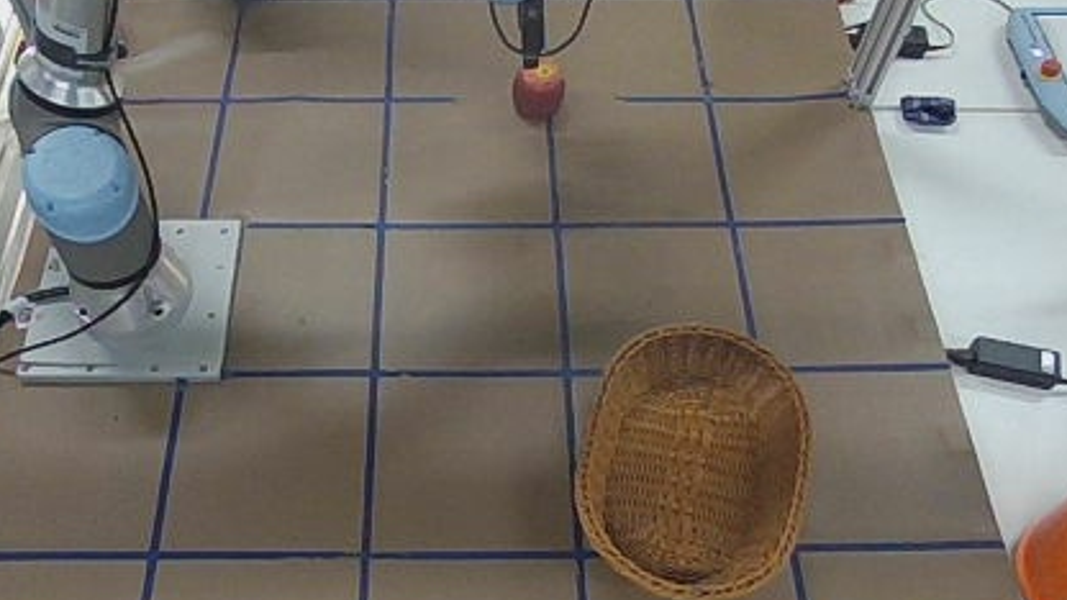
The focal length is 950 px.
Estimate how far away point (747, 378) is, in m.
1.125
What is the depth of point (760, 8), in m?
1.520
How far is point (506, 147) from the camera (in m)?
1.376
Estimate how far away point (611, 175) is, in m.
1.346
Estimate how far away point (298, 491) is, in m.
1.104
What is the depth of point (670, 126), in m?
1.393
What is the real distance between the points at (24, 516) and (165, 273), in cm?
33.1
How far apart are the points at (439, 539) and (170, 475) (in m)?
0.329
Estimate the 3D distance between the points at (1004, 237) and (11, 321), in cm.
138.9
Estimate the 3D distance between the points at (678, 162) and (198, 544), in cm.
84.2
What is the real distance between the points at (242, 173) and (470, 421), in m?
0.519
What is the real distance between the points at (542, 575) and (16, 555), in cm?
59.0
